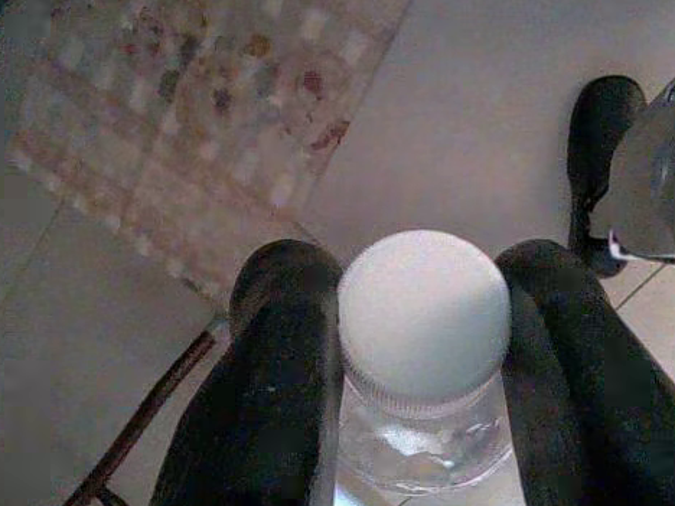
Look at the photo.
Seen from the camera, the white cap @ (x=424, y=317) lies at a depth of 3.3 in.
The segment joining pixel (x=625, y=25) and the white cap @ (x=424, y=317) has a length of 22.2 in.
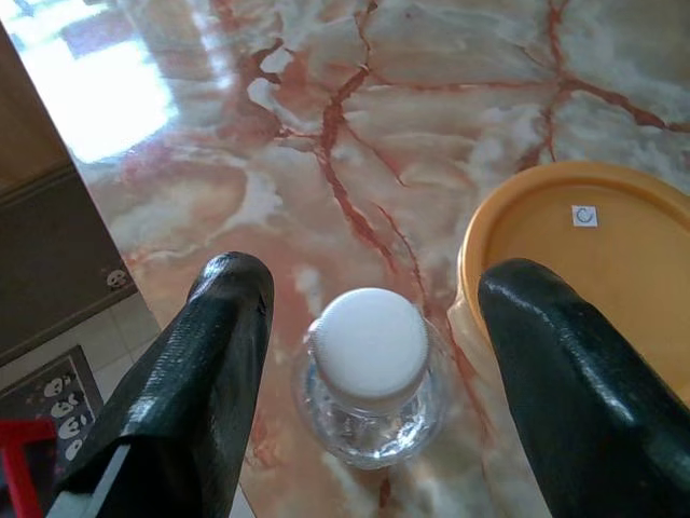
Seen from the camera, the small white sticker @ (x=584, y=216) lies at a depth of 8.2 in.
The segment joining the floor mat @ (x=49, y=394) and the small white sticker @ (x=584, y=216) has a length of 43.5 in.
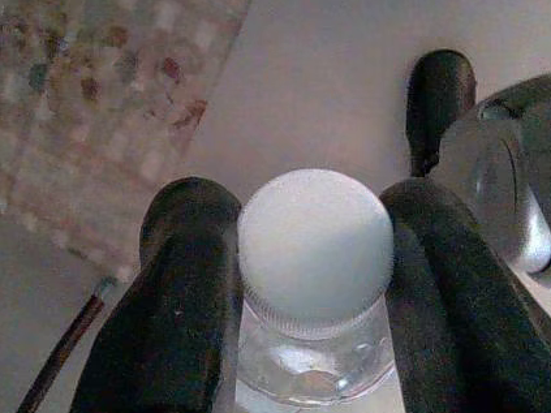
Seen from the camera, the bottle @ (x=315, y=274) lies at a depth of 3.3 in.
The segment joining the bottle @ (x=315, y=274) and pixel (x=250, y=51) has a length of 22.1 in.
